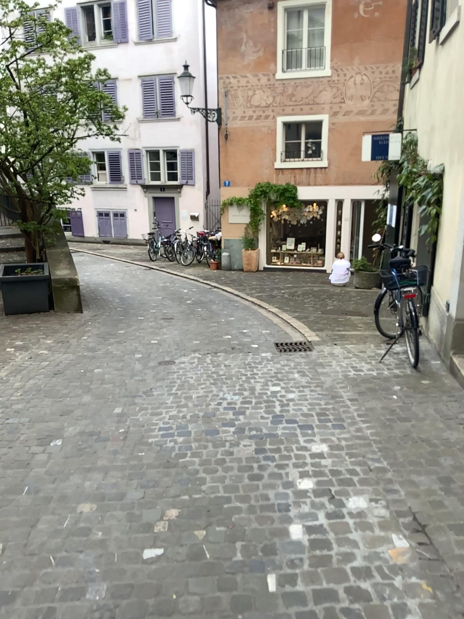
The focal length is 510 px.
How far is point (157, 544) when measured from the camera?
2.34m

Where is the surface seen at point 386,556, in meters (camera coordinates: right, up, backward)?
(0.67, -1.09, -2.19)

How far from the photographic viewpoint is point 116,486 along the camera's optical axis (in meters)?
2.85

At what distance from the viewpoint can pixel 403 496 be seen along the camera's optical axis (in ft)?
8.68

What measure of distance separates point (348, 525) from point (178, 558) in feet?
2.65

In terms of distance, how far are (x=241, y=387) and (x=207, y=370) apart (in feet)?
1.88

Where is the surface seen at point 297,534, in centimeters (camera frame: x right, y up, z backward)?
(31, -107, -237)

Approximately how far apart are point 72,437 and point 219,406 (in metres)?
1.11

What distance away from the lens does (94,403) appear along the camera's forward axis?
407 cm

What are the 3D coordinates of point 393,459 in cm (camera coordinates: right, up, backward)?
(97, -93, -303)

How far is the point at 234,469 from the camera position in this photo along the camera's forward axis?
300 cm

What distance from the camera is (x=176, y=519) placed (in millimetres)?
2523

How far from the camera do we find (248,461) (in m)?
3.08

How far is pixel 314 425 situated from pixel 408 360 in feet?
6.00

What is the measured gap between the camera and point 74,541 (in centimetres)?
238

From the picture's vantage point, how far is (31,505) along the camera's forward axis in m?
2.69
